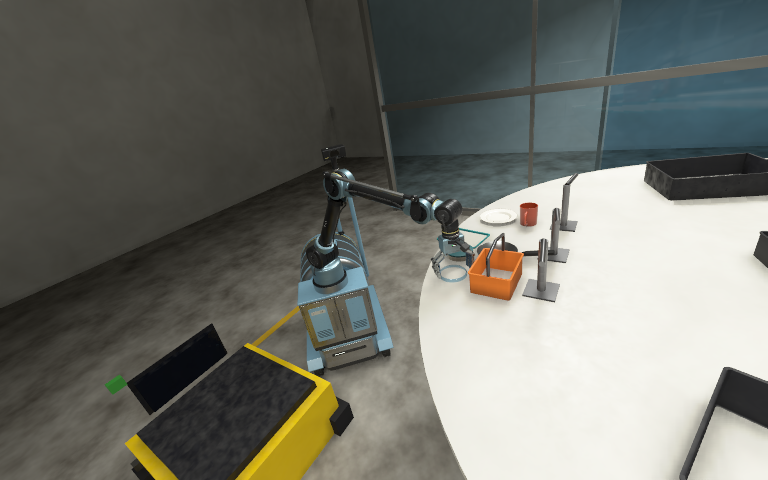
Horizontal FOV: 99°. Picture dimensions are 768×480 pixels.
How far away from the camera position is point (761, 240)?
106.8 centimetres

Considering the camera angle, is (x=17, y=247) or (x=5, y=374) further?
(x=17, y=247)

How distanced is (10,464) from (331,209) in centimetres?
243.1

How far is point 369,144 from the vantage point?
24.862ft

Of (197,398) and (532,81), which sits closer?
(197,398)

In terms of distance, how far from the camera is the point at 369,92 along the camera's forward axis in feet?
22.85

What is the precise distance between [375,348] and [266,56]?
6255 mm

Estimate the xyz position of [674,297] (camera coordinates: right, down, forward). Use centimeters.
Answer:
(87.9, 17.4, 99.6)

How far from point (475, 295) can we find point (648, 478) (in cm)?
62.9

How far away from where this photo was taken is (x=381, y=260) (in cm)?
328.9

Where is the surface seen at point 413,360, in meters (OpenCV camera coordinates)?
(0.187, 0.764, 2.088)

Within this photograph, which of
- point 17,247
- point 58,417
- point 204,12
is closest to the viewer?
point 58,417

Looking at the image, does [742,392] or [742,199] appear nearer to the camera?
[742,392]

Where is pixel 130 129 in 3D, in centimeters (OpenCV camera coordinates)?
(-355.3, -154.9, 461.2)

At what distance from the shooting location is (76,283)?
4.06m

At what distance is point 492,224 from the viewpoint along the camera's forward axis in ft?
5.34

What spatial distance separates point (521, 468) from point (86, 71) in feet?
19.50

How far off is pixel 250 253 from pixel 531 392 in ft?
12.29

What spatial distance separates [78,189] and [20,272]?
45.28 inches

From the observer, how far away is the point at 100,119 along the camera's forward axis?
4.33 metres

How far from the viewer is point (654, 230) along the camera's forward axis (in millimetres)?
1338

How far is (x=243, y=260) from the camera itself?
12.585 ft

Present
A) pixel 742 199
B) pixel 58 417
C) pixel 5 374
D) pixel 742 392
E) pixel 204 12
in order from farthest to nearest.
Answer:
1. pixel 204 12
2. pixel 5 374
3. pixel 58 417
4. pixel 742 199
5. pixel 742 392
